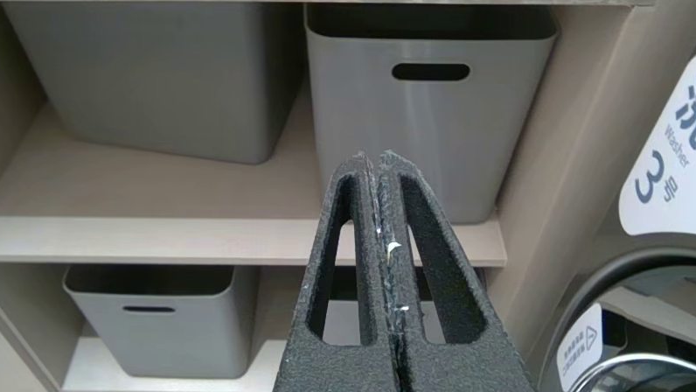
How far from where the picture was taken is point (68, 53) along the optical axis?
72.9cm

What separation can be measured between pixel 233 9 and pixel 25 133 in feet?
1.516

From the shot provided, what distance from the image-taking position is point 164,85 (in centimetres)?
74.9

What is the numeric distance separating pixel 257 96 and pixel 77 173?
310 mm

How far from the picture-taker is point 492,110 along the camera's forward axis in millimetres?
624

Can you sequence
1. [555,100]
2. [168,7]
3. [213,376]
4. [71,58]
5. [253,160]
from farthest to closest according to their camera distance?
1. [213,376]
2. [253,160]
3. [71,58]
4. [168,7]
5. [555,100]

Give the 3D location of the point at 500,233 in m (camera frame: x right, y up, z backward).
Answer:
(0.203, -0.049, -0.776)

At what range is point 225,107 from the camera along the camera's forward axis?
0.765 meters

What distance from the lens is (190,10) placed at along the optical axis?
654mm

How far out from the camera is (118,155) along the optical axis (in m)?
0.862

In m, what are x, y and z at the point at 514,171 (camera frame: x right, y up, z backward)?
(0.204, 0.032, -0.712)

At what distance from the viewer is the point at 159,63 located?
28.33 inches

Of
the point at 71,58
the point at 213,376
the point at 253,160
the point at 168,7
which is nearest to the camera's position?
the point at 168,7

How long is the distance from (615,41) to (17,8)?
0.675 metres

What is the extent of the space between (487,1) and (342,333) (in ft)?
1.972

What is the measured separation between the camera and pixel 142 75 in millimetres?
740

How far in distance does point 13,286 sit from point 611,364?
0.821 m

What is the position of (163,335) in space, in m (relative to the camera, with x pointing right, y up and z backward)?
(-0.301, -0.225, -0.913)

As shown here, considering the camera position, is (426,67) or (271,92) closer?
(426,67)

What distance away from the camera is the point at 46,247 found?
739 mm

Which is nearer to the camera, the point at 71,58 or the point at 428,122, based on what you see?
the point at 428,122

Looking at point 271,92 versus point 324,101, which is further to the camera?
point 271,92

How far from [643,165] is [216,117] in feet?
1.787
